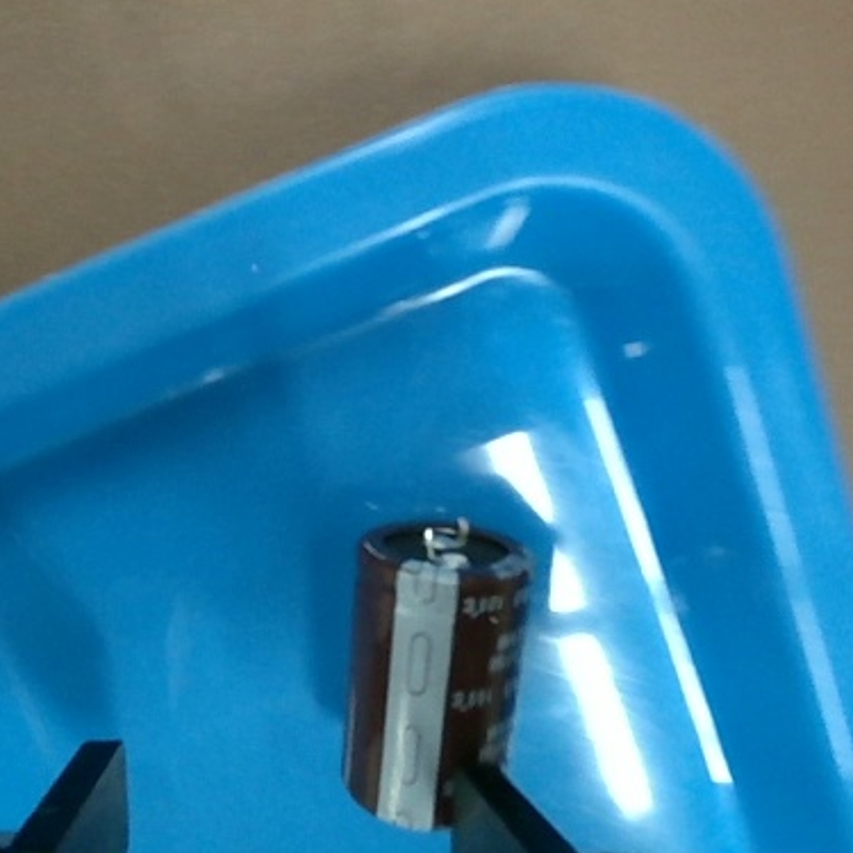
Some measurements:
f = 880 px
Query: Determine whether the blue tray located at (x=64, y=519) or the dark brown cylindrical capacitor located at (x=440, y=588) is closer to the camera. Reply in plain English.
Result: Of the two, the blue tray located at (x=64, y=519) and the dark brown cylindrical capacitor located at (x=440, y=588), the one nearest the camera is the dark brown cylindrical capacitor.
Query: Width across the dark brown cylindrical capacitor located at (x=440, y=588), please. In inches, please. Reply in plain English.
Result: Edge to edge, the dark brown cylindrical capacitor located at (x=440, y=588) spans 1.1in.
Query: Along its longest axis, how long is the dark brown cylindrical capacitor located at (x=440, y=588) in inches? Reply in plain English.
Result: Physically, the dark brown cylindrical capacitor located at (x=440, y=588) is about 2.0in in length.
